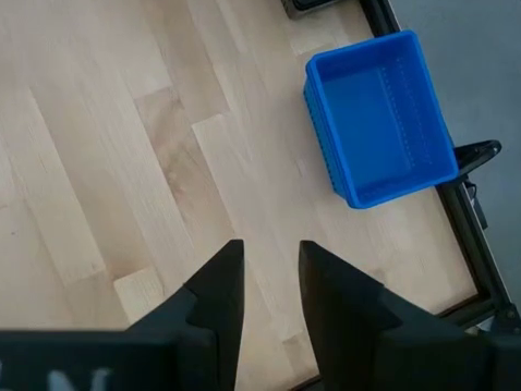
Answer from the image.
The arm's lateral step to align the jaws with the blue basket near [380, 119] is 15 centimeters right.
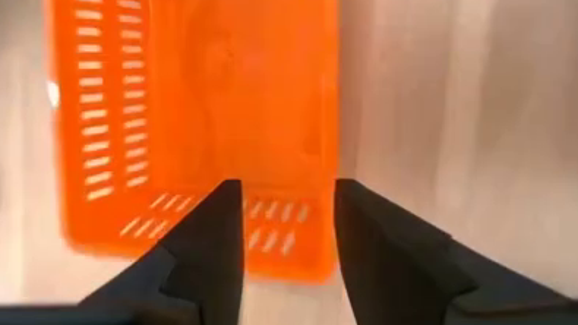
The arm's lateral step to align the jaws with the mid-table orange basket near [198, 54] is 3 centimeters left.
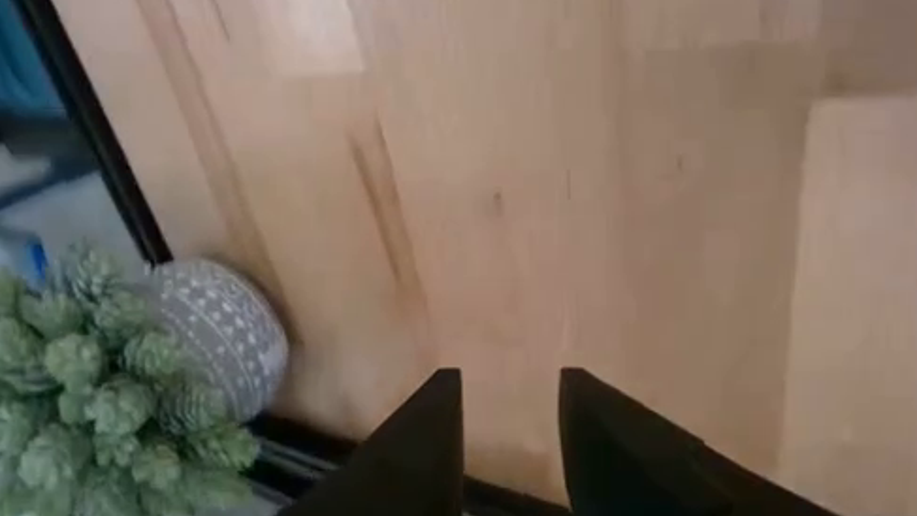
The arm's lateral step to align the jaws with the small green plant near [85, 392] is 16 centimeters left.
